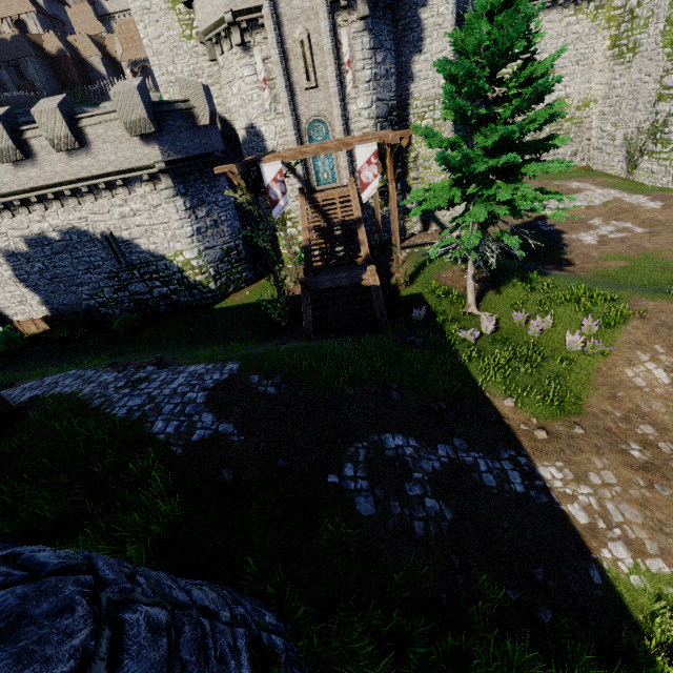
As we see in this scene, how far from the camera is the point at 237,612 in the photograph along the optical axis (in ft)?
13.7

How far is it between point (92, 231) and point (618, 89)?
41.3 meters

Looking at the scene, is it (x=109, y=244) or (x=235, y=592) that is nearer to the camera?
(x=235, y=592)

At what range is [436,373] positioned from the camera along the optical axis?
33.9 ft

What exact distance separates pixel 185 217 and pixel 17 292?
1257 centimetres

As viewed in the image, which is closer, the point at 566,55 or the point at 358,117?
the point at 358,117

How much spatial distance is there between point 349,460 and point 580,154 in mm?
38938

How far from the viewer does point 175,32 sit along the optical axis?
21.0 m

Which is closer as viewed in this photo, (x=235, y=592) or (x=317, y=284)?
(x=235, y=592)

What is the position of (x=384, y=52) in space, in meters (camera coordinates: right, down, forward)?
(2.85, -16.97, 20.08)

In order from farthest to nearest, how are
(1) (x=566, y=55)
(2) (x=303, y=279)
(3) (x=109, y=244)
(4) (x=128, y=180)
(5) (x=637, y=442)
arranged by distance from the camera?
(1) (x=566, y=55) > (3) (x=109, y=244) > (4) (x=128, y=180) > (2) (x=303, y=279) > (5) (x=637, y=442)

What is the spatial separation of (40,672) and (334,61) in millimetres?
24365

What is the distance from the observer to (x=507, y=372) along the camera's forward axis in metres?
10.4

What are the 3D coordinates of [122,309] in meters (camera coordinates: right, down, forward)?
(-14.34, -1.80, 22.55)

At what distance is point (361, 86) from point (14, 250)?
2305 cm

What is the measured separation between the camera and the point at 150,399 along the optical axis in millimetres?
8781

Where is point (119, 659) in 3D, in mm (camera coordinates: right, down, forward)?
(-1647, 2453, 2553)

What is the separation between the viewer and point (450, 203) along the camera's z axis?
1286 cm

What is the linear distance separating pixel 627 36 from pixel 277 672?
42.7m

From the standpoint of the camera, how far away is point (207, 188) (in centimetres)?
2019

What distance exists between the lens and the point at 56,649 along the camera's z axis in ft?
7.41

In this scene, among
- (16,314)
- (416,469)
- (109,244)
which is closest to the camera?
(416,469)

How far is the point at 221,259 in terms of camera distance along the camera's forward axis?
72.0 ft
